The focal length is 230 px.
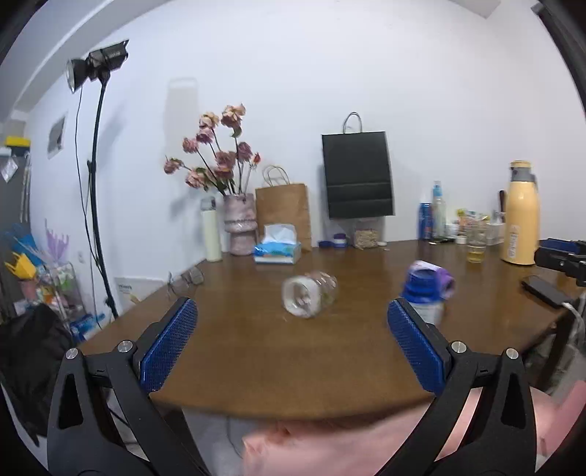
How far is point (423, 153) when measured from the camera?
874 mm

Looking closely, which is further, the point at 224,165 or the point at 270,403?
the point at 224,165

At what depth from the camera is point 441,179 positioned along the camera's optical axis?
0.89 m

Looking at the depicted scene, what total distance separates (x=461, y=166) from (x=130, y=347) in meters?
1.28

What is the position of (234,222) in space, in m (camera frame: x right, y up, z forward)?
(-0.218, 0.039, 0.852)

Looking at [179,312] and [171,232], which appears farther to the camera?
[171,232]

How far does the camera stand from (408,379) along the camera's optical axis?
19.3cm

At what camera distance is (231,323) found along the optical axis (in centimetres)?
36.5

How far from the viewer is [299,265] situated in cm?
69.8

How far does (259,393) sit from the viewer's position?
20.3 cm

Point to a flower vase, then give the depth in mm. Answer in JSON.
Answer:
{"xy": [240, 223], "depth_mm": 854}

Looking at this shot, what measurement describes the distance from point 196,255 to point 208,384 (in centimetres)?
87.6

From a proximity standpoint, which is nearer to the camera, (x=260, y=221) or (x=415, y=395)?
(x=415, y=395)

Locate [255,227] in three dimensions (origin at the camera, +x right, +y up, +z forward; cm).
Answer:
(-14.1, 2.0, 89.1)

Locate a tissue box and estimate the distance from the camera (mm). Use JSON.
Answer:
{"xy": [278, 247], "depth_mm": 726}

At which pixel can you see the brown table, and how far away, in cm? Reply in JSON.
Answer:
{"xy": [256, 348], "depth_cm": 29.3}

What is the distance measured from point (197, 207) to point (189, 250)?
21.6 cm

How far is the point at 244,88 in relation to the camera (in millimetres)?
881

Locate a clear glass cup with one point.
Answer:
(310,295)

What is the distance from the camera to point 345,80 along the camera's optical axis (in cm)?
84.8

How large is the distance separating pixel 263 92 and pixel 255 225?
0.61 metres

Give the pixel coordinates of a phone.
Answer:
(546,291)
